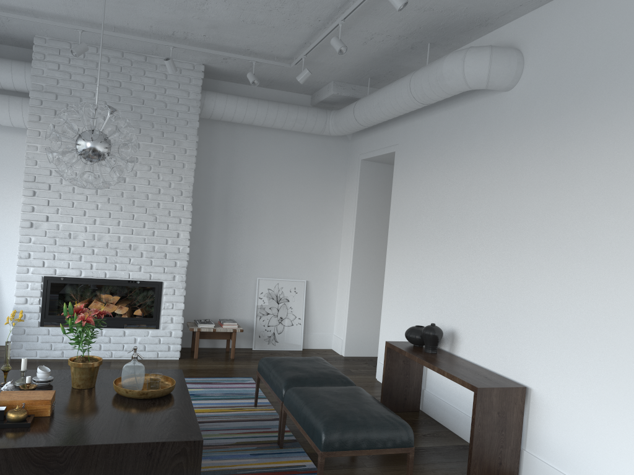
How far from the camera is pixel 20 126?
5601 millimetres

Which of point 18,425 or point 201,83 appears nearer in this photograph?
point 18,425

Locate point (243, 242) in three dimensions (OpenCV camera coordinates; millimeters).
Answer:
(-901, 65, 6745)

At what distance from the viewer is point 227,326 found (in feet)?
20.5

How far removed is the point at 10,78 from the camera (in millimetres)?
5466

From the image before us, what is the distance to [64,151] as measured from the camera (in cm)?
325

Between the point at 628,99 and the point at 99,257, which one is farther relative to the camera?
the point at 99,257

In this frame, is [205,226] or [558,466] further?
[205,226]

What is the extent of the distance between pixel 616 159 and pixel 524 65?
1.17 m

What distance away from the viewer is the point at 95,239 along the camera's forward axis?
18.6 feet

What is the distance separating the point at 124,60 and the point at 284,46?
69.5 inches

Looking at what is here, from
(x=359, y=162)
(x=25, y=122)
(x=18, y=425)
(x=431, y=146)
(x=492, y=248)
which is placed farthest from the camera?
(x=359, y=162)

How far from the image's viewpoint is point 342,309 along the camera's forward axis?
6.94m

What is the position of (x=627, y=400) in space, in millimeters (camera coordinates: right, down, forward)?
(1666, 875, 2946)

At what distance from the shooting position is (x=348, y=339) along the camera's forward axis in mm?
6807

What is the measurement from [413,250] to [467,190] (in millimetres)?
988

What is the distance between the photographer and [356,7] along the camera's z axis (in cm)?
394

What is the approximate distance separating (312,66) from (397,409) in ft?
11.4

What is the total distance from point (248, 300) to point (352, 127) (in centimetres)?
246

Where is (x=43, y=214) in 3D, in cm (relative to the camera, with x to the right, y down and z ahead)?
(-274, -23, 550)

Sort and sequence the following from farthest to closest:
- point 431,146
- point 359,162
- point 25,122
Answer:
1. point 359,162
2. point 25,122
3. point 431,146

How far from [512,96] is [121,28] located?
3475 millimetres

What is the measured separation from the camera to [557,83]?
11.9 feet
